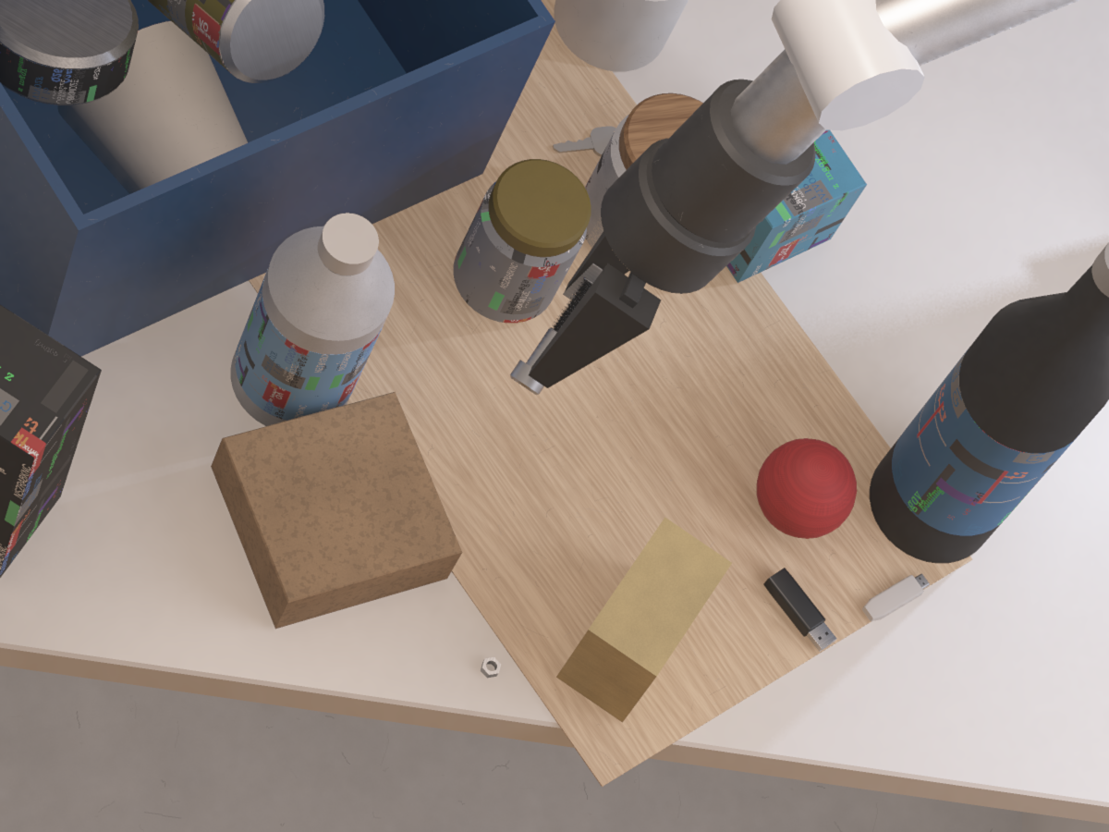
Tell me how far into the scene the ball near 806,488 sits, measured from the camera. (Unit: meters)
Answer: 2.05m
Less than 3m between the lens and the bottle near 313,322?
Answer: Yes
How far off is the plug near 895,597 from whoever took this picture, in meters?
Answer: 2.09m
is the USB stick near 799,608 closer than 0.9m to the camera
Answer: No
